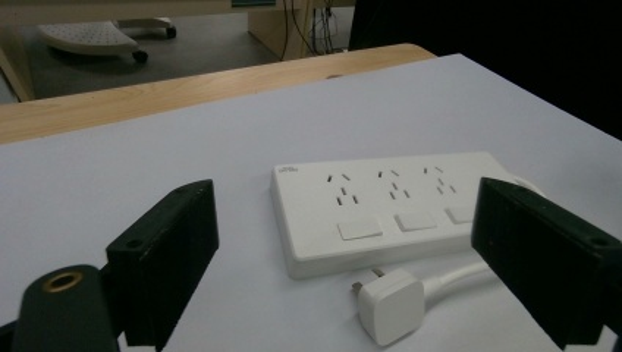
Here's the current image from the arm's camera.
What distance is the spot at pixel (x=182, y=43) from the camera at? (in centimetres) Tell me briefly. Its depth is about 175.3 cm.
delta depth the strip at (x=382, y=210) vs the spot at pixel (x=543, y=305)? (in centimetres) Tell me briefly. Something like 15.9 cm.
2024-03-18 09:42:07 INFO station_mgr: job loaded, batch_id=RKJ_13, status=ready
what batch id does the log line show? the batch id in the log line is RKJ_13.
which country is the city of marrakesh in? marrakesh is in morocco.
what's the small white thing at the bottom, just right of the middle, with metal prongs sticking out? a power plug
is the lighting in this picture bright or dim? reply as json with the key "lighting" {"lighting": "dim"}
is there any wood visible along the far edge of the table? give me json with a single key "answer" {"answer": "yes"}
